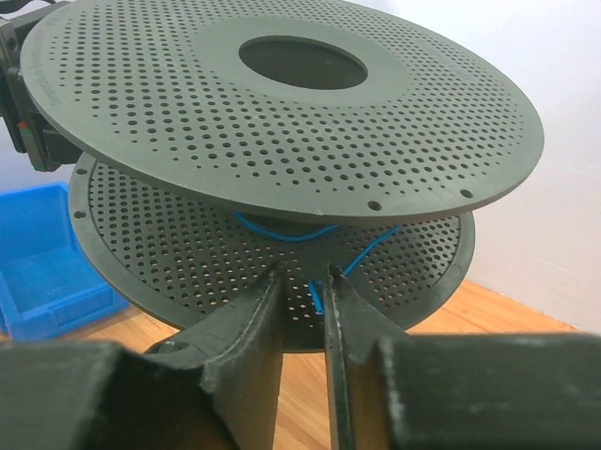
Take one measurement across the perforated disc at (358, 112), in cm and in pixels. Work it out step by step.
True size ~ 17.1 cm
Opposite edges: (41, 112), (535, 112)
Size in the image = 535 - 41 = 494 px
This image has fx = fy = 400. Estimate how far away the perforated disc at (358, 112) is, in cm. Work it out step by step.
Depth = focal length * true size / size in the image = 400 * 17.1 / 494 = 13.8 cm
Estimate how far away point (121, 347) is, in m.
0.04
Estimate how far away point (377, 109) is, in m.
0.14
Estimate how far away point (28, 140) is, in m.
0.22
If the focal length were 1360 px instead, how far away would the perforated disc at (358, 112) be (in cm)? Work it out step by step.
Depth = focal length * true size / size in the image = 1360 * 17.1 / 494 = 47.1 cm
